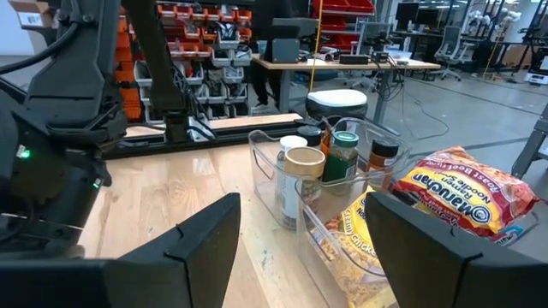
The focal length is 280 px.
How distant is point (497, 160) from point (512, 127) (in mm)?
1187

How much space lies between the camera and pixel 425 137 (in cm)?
287.0

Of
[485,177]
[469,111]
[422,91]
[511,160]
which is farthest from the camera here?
[422,91]

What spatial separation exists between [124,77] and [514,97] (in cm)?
565.4

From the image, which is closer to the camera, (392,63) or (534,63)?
(392,63)

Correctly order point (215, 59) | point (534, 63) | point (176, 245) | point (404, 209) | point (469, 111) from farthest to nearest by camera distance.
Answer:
point (534, 63) > point (469, 111) > point (215, 59) > point (404, 209) > point (176, 245)

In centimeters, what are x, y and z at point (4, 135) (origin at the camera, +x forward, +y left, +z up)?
(16.5, 16.3, 1.2)

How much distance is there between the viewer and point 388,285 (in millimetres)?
288

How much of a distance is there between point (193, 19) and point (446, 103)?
3.73 metres

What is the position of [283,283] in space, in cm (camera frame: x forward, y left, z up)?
(34.0, -1.1, -15.9)

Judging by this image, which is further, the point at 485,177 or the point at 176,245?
the point at 485,177

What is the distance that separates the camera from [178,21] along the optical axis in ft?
6.30

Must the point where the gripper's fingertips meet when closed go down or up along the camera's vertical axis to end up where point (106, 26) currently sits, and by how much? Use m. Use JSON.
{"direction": "up", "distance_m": 0.145}

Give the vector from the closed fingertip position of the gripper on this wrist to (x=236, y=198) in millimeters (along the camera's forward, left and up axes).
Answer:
(-10, 24, 3)

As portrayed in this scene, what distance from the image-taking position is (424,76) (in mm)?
5313

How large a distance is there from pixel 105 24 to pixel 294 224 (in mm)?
340

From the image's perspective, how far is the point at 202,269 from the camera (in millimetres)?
67

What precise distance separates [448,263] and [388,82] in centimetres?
318.1

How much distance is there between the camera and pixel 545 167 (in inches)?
94.39

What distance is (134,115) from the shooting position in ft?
7.73

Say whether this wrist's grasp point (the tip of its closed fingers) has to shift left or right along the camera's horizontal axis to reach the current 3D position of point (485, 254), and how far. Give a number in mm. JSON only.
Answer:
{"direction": "right", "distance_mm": 35}

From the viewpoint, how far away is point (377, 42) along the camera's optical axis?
3.04 meters

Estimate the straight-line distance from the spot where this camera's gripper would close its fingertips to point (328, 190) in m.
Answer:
0.30

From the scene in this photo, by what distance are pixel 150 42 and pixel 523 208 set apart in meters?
0.58

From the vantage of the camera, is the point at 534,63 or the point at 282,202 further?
the point at 534,63

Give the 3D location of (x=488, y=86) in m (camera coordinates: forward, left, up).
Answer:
(4.995, -3.896, 1.243)

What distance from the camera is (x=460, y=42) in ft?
16.68
